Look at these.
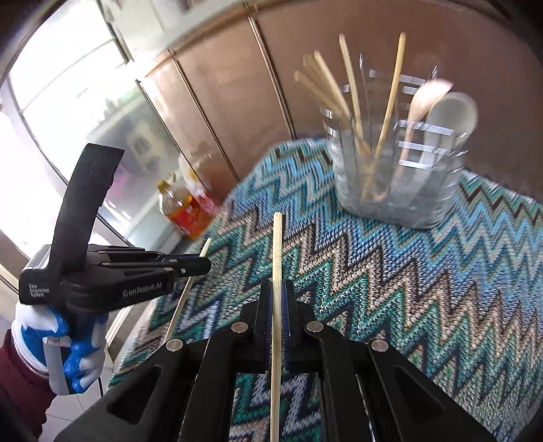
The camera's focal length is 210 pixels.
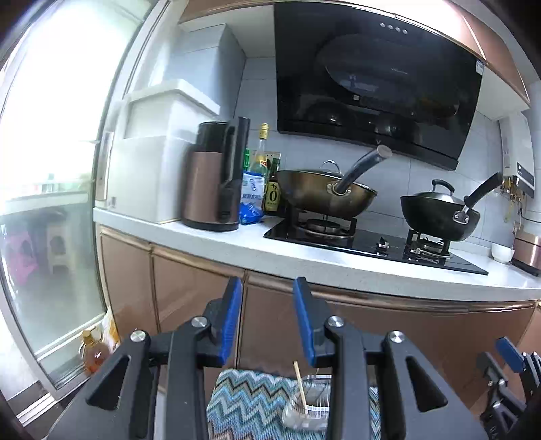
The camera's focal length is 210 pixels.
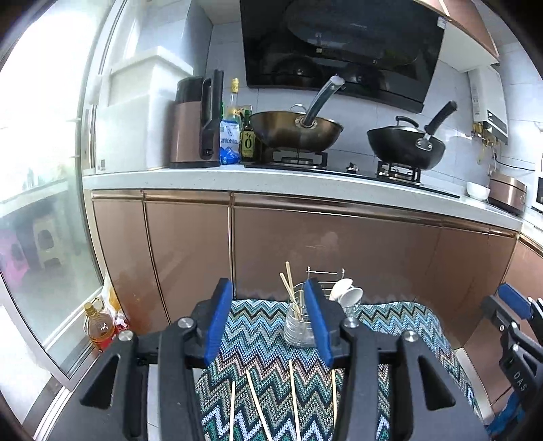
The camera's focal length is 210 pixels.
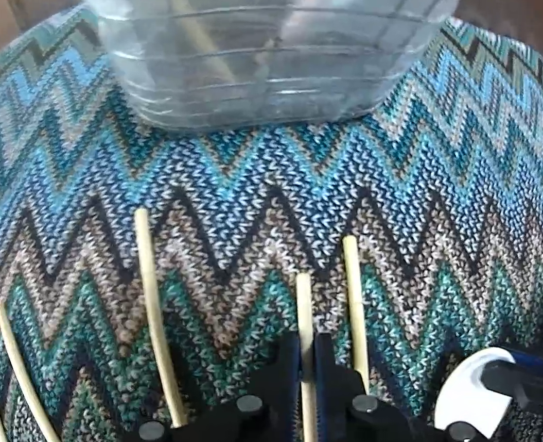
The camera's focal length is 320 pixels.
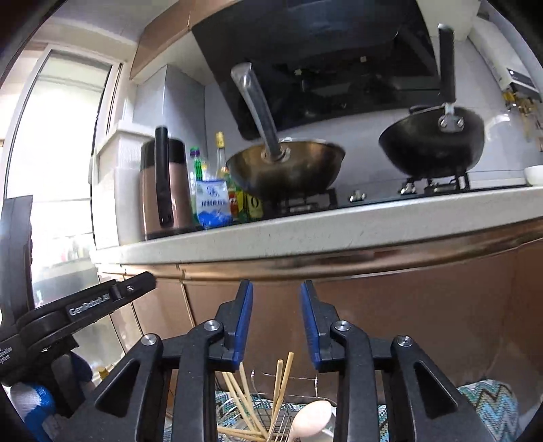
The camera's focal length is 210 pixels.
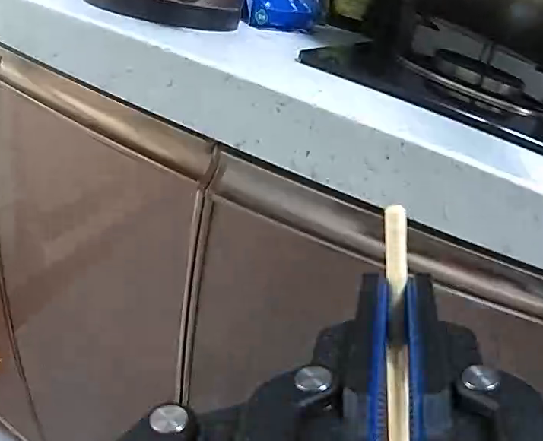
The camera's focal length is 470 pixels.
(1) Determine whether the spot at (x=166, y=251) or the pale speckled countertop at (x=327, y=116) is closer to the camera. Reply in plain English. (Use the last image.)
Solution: The pale speckled countertop at (x=327, y=116) is nearer the lens.
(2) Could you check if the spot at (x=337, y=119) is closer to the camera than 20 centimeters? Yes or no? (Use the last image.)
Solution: No.
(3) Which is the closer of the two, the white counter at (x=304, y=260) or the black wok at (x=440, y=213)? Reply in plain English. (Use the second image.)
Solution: The white counter, by the look of it.
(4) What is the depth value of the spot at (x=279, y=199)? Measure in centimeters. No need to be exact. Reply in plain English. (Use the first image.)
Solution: Maybe 29 centimeters.
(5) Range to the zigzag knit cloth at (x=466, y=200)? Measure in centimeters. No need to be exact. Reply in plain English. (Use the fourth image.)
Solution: It's roughly 15 centimeters from the lens.
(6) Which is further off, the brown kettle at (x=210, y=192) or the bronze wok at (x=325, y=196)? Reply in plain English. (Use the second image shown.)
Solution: The bronze wok, I'd say.
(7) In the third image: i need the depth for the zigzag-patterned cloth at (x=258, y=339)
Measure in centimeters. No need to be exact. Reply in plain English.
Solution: I'd say 42 centimeters.
